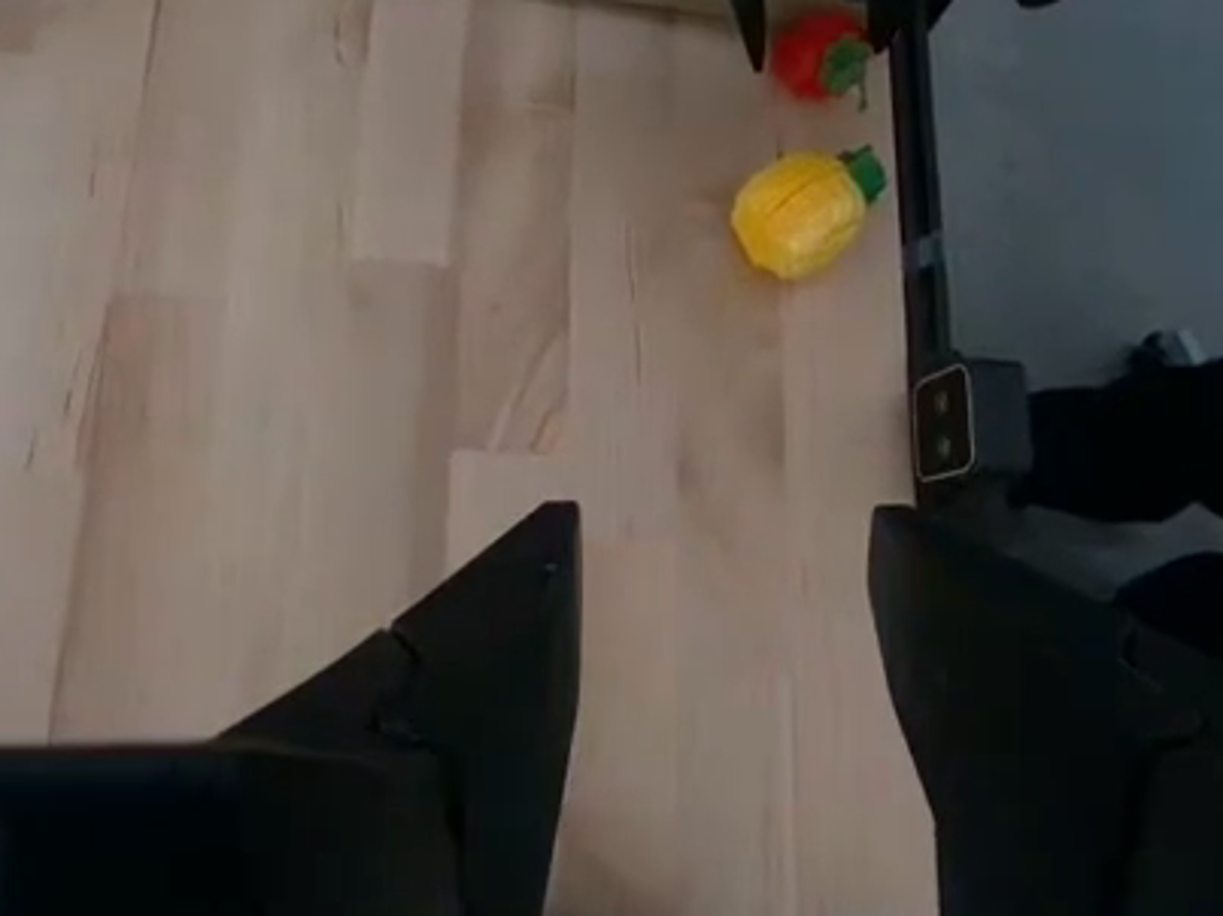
Input: I'd like to know the width of the yellow toy pineapple at (x=802, y=201).
Output: 0.045 metres.
Input: Calculate the distance from the red toy strawberry at (x=823, y=50) to the yellow toy pineapple at (x=802, y=201).
Output: 0.085 metres.
